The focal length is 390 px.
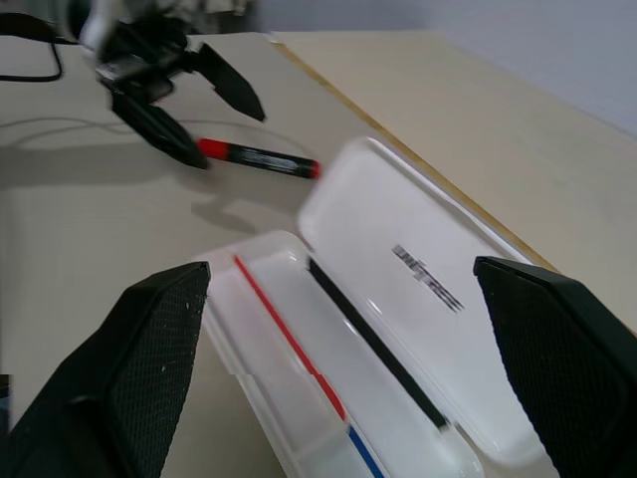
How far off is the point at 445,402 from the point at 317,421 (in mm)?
76

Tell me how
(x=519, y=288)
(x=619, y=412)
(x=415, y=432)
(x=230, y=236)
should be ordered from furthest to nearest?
(x=230, y=236) → (x=415, y=432) → (x=519, y=288) → (x=619, y=412)

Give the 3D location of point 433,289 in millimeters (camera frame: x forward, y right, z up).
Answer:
(236, 72, -30)

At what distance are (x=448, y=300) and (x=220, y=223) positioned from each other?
0.178 m

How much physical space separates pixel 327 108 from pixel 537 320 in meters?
0.455

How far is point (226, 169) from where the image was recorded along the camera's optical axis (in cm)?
35.8

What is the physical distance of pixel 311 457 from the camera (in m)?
0.205

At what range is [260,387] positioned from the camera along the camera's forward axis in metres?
0.229

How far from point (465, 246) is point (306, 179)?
0.183 metres

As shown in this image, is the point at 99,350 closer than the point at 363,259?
Yes

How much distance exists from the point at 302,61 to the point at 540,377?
59.9 cm

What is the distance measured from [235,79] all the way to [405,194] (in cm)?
15.5

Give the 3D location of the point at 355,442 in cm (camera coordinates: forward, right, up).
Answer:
(21.2, 2.3, -11.1)

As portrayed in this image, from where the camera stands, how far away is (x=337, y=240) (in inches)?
11.22

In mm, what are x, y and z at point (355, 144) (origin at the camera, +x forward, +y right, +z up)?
(275, 30, 66)

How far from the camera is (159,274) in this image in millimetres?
88

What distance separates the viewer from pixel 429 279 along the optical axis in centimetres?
23.8

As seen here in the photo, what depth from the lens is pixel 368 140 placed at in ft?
0.875

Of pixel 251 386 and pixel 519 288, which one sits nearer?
pixel 519 288

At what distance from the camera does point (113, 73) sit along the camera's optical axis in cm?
24.3

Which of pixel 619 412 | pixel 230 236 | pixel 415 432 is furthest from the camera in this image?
pixel 230 236

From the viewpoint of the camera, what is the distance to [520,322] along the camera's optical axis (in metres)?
0.081

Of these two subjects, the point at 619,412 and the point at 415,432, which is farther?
the point at 415,432
